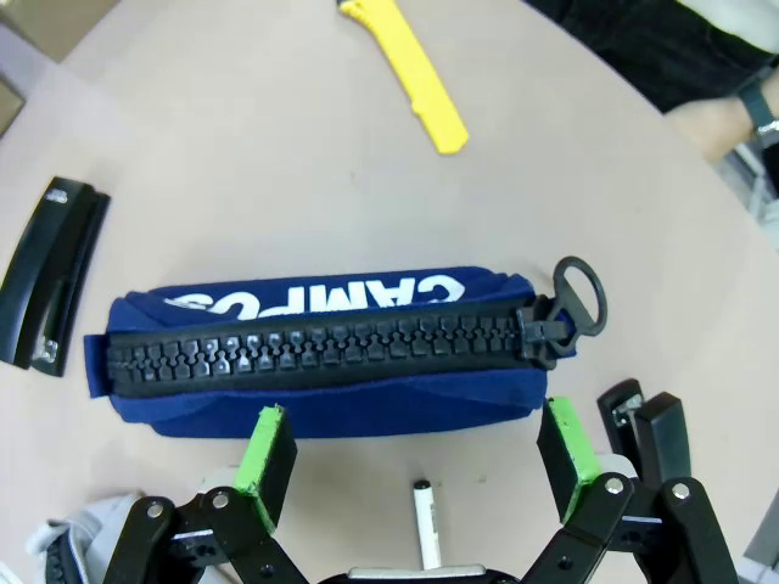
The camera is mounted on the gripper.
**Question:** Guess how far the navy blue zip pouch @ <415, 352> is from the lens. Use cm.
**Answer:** roughly 18.5 cm

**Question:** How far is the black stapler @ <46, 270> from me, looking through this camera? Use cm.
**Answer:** roughly 19.1 cm

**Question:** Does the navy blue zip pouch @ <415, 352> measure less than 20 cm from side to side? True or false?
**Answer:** true

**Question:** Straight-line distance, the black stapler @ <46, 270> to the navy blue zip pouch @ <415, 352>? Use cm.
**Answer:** roughly 20.3 cm

